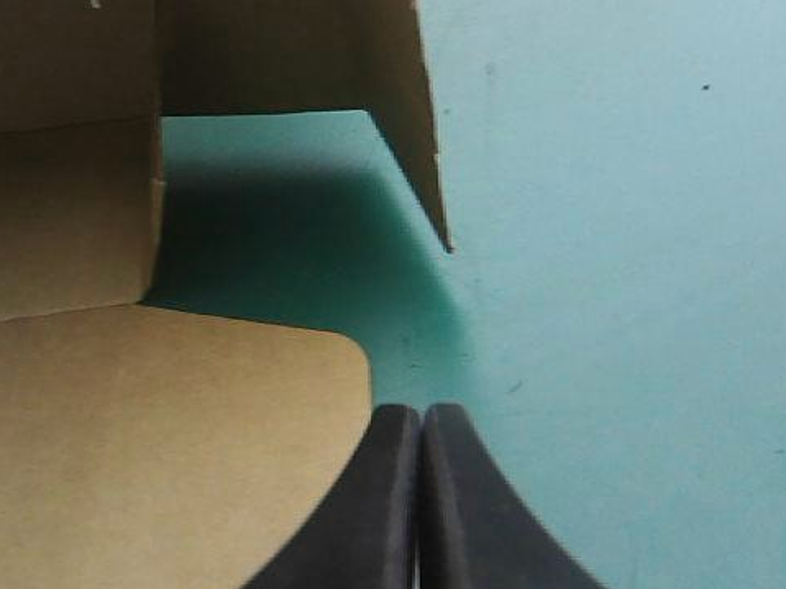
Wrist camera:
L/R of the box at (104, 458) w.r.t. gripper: Left
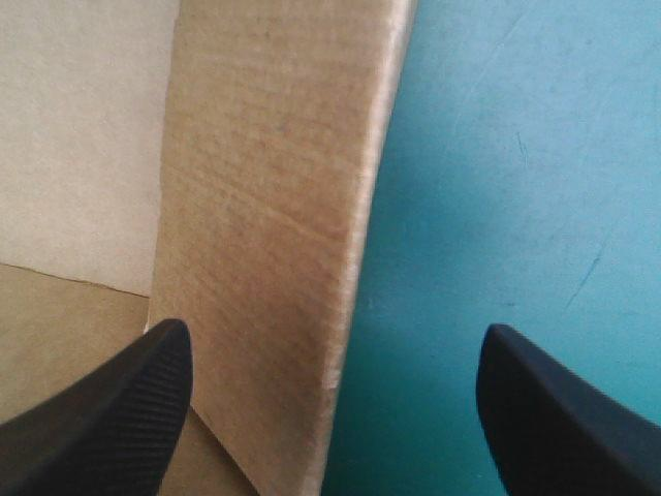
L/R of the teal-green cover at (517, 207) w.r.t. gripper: Right
